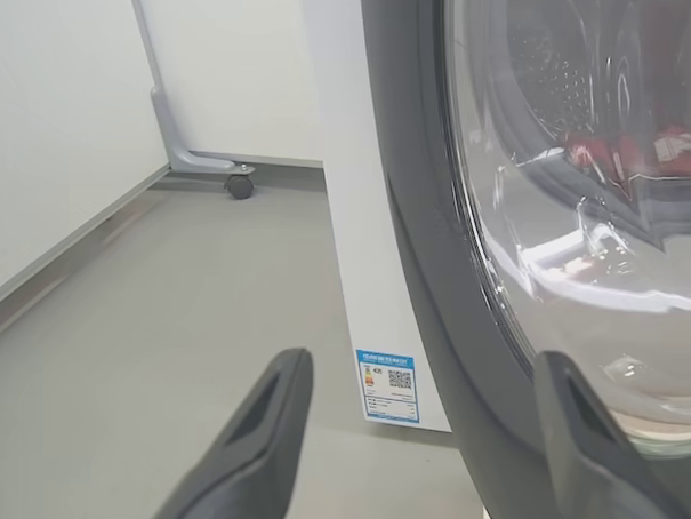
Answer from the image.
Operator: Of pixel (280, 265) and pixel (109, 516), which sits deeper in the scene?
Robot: Pixel (280, 265).
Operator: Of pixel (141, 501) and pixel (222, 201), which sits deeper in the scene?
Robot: Pixel (222, 201).
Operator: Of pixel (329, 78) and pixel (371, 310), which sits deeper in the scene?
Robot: Pixel (371, 310).
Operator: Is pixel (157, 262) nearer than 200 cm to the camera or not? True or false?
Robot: True.
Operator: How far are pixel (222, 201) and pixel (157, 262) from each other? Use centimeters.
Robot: About 21.8 cm.
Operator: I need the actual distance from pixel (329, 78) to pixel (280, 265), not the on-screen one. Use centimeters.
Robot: About 57.4 cm.
